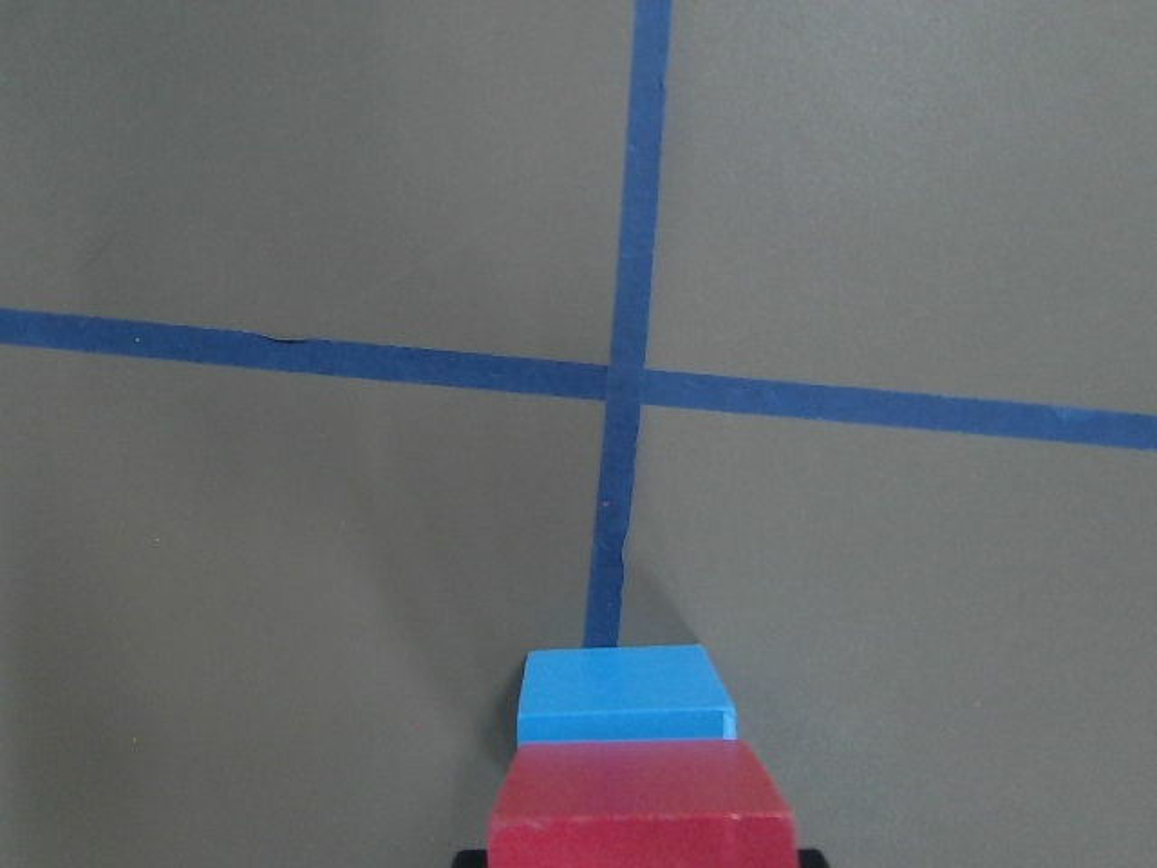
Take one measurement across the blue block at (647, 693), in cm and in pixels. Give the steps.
Real span ≈ 4.9 cm
Edges: (520, 697), (726, 692)
Apparent span = sqrt((726 - 520)^2 + (697 - 692)^2) = 206 px
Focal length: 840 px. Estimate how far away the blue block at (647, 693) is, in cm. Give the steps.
Distance = focal length * real span / apparent span = 840 * 4.9 / 206 = 20.0 cm
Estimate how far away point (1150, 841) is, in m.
0.243
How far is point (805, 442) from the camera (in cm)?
23.7
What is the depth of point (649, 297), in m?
0.235
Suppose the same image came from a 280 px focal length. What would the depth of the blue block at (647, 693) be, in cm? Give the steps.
Distance = focal length * real span / apparent span = 280 * 4.9 / 206 = 6.7 cm
